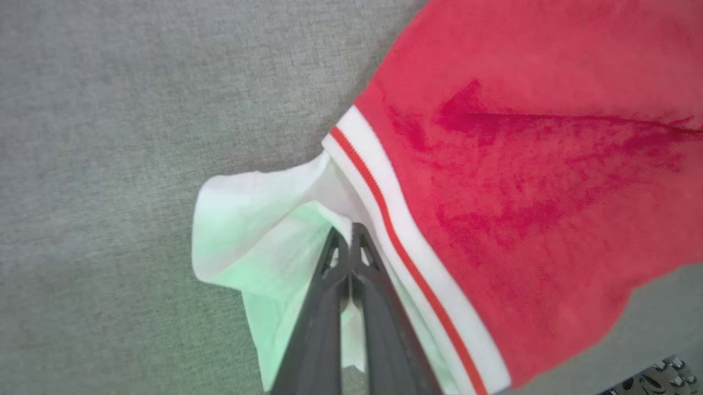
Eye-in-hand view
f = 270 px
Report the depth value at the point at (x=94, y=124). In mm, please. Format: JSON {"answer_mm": 110}
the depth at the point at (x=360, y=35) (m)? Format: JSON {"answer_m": 0.129}
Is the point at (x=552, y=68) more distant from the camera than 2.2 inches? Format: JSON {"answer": true}
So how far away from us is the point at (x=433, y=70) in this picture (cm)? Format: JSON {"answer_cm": 12.8}
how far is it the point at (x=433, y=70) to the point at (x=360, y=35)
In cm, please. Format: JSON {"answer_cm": 3.9}
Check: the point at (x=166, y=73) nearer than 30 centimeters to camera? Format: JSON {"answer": true}
